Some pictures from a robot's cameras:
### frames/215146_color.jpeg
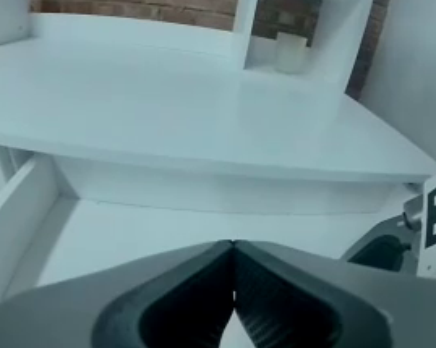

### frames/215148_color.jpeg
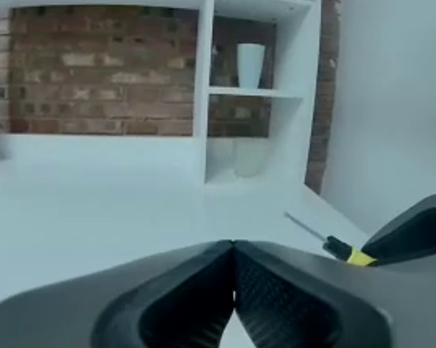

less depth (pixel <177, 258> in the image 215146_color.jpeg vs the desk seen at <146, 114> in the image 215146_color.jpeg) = Pixel <177, 258> in the image 215146_color.jpeg.
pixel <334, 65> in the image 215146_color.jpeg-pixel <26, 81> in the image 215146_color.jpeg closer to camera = Pixel <26, 81> in the image 215146_color.jpeg.
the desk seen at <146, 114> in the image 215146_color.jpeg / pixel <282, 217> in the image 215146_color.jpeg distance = 0.256 m.
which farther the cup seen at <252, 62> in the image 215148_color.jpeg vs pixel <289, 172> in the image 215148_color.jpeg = Pixel <289, 172> in the image 215148_color.jpeg.
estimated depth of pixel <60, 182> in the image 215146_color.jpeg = 0.330 m.
